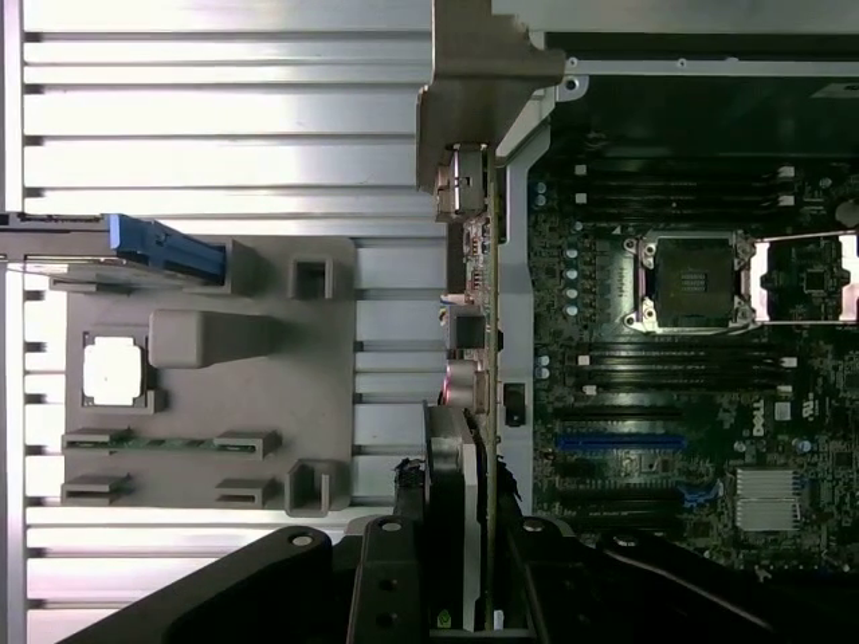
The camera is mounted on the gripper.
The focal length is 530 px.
Would the CPU socket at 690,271 need to be nudged right or left to be horizontally centred in the image?
Options: left | right
Answer: left
What displacement of the motherboard at 695,334, in camera-frame left/right, up/down and forward/back, would make it coincide with the CPU socket at 690,271?
Options: left: 0.4 cm, down: 4.6 cm, back: 0.1 cm | left: 0.4 cm, up: 4.6 cm, back: 0.1 cm
Answer: left: 0.4 cm, up: 4.6 cm, back: 0.1 cm
Is the CPU socket too wide to go between the gripper's fingers at their full opening of 3 cm?
Options: No | Yes
Answer: Yes
